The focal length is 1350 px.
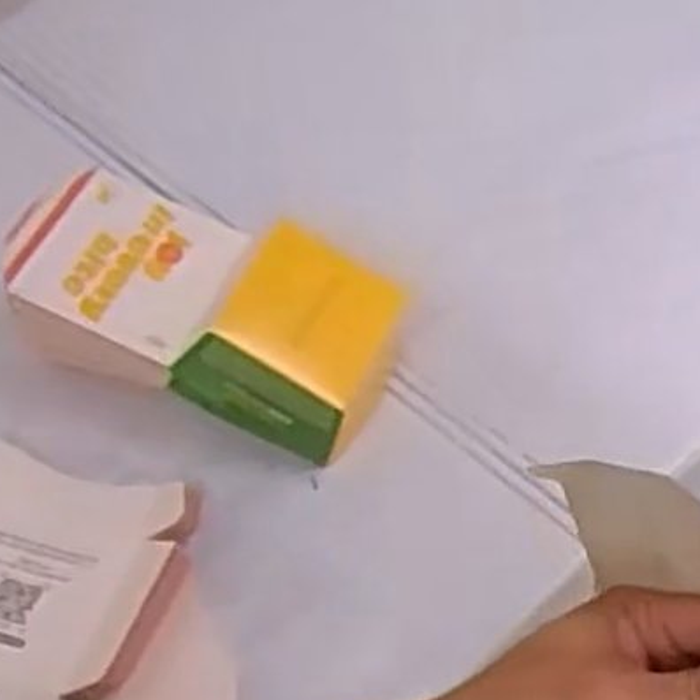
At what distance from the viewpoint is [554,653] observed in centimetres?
39.8

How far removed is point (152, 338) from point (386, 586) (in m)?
0.21

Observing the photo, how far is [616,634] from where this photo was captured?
16.02 inches

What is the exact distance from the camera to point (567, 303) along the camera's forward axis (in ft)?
3.17

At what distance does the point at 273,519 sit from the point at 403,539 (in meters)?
0.08

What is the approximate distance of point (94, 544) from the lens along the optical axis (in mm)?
823

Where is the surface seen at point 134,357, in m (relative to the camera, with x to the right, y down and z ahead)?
(-0.133, 0.007, 0.864)

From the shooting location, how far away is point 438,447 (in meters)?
0.86

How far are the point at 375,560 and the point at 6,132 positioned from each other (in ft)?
1.74

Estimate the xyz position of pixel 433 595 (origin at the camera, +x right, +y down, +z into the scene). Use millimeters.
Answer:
(49, 146, 793)

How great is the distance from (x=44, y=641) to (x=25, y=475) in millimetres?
111

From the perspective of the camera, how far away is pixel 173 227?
2.917 feet

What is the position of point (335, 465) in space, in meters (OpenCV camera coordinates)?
(-0.009, 0.073, 0.859)

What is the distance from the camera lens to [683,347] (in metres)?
0.94

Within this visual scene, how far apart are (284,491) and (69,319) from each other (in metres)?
0.17

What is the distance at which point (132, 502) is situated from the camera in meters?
0.83

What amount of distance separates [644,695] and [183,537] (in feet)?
1.55

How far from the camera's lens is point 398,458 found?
33.70 inches
